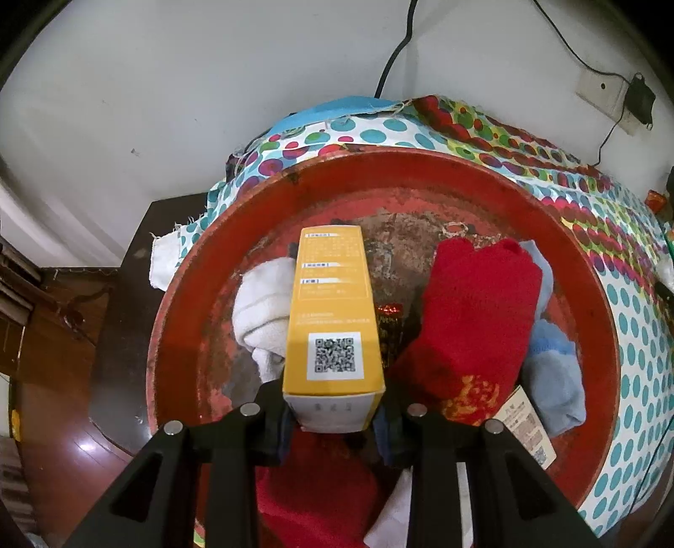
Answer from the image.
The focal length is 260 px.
Prompt: how far apart the QR code at 335,356 and the white cloth at 260,312
A rough figure will do.
Response: 6 cm

